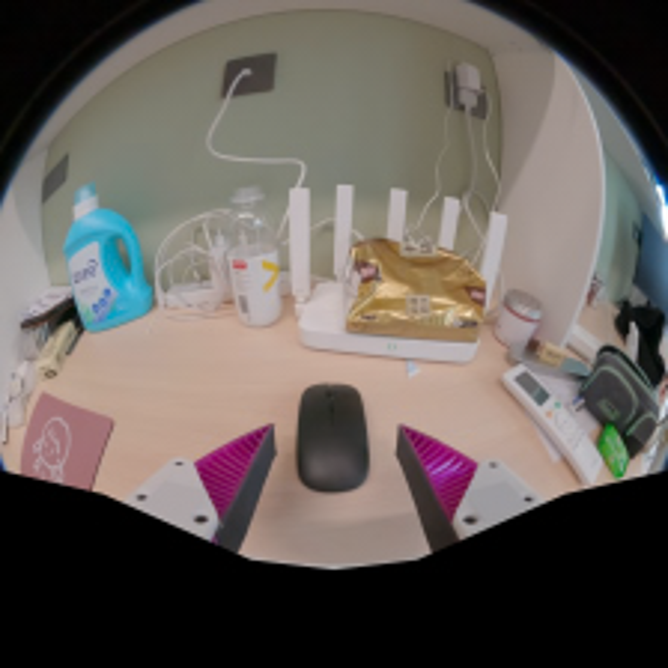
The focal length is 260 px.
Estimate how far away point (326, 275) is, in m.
0.46
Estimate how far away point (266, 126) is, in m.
0.30
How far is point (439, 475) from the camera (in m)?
0.10
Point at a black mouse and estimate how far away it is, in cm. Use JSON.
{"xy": [332, 445], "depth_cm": 18.8}
